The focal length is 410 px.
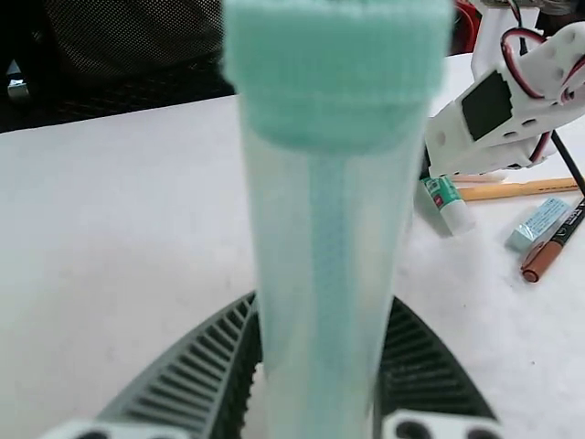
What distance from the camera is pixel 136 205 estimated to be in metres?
0.34

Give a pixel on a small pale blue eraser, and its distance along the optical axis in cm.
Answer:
[540,223], 28.3 cm

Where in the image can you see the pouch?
[324,229]

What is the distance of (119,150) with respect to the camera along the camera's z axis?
386 millimetres

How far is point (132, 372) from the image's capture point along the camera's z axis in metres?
0.25

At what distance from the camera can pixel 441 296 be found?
26.3 cm

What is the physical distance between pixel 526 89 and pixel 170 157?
0.925 feet

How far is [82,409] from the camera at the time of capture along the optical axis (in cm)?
23.6

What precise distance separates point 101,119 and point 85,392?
28.0cm

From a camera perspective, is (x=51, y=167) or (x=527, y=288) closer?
(x=527, y=288)

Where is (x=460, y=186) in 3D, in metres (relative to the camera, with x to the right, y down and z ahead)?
(0.130, -0.025, 0.325)

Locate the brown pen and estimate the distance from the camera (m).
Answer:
(552, 251), 0.267 m

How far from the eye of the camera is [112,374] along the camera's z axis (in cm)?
24.8

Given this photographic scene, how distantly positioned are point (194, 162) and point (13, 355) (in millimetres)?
192

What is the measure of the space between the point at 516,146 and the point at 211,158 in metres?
0.24

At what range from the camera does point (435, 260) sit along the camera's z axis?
0.28m

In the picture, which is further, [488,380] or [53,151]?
[53,151]

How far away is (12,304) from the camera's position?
28.7cm

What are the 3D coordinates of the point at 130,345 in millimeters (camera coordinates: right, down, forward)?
(-102, 80, 259)
